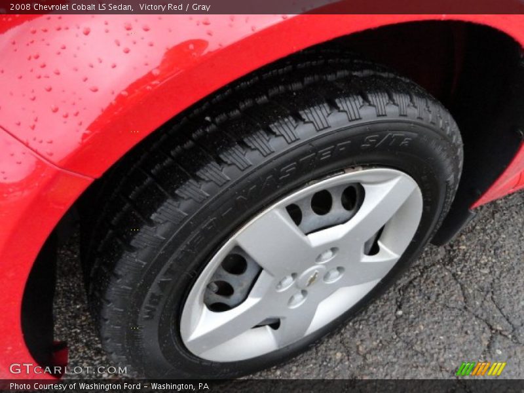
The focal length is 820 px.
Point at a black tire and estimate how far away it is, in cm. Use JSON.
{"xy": [246, 180], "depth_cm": 105.7}
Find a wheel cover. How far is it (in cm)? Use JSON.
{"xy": [302, 264], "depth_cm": 122.7}
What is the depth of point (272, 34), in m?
0.935
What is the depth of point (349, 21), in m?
0.965
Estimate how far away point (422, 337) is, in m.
1.501
